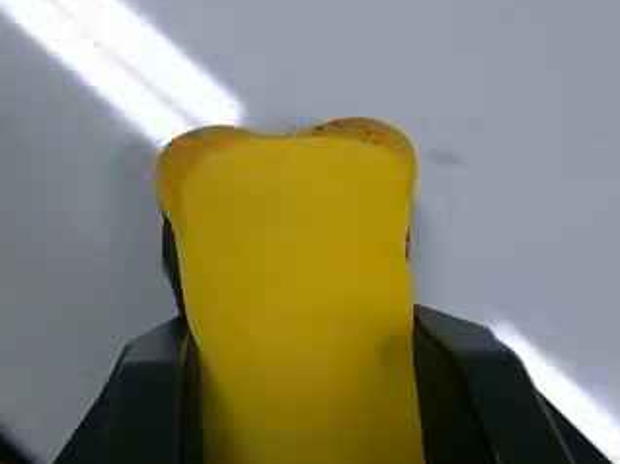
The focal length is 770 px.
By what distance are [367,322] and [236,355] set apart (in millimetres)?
16

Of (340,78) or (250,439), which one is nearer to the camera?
(250,439)

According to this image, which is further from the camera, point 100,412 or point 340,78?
point 340,78

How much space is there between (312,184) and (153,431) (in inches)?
1.56

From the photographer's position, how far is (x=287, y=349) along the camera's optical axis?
0.090 meters

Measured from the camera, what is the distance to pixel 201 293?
9.2 centimetres

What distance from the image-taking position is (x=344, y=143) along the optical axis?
0.329 ft

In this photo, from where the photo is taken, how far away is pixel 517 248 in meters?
0.123

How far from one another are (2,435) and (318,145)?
6.5 centimetres

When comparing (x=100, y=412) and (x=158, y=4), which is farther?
(x=158, y=4)

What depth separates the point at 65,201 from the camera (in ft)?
0.394

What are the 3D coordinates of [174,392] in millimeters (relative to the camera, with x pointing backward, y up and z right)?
(-75, -16, -14)

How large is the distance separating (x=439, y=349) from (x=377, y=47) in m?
0.059

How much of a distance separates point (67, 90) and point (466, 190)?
6.6 centimetres

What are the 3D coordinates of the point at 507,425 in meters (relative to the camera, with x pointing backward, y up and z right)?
(-0.072, -0.018, 0.018)

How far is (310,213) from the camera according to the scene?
0.096 m

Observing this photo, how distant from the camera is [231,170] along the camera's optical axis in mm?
96

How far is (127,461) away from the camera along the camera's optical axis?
0.219 feet

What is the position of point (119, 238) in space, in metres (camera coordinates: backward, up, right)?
(-0.120, -0.001, -0.030)

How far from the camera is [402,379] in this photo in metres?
0.092
